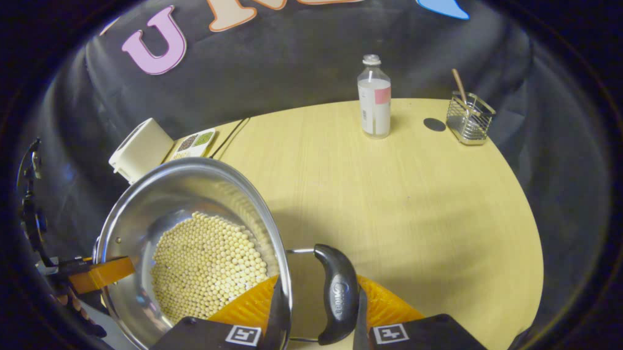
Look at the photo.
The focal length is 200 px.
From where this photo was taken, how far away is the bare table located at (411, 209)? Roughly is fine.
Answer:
Estimated at 27 centimeters.
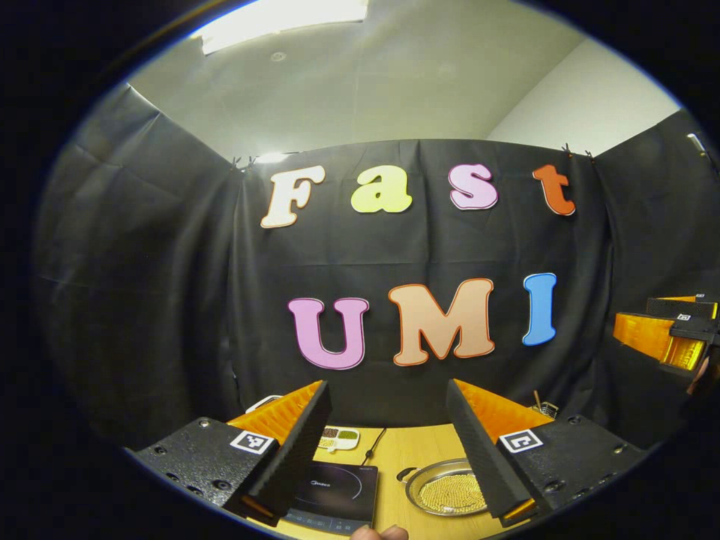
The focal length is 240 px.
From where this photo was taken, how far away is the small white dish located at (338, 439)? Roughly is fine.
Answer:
Estimated at 64 centimeters.
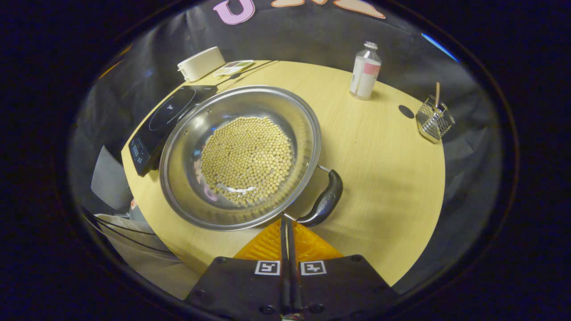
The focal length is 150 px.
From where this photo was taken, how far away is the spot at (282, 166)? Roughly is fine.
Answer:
Estimated at 21 centimeters.
